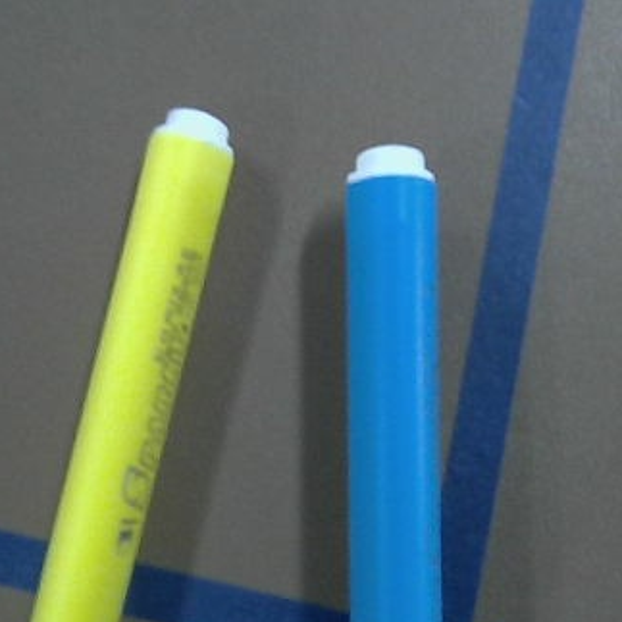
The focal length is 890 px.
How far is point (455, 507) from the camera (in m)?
0.174
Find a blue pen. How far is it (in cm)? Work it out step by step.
Position in the image: (389, 191)
Edges: (349, 457), (437, 457)
Span in pixels = 437 − 349 = 88 px
Physical span ≈ 1.5 cm
Distance = focal length × physical span ÷ span in pixels = 890 × 1.5 ÷ 88 = 15.2 cm
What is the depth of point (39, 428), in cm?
18.0
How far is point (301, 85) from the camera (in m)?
0.185
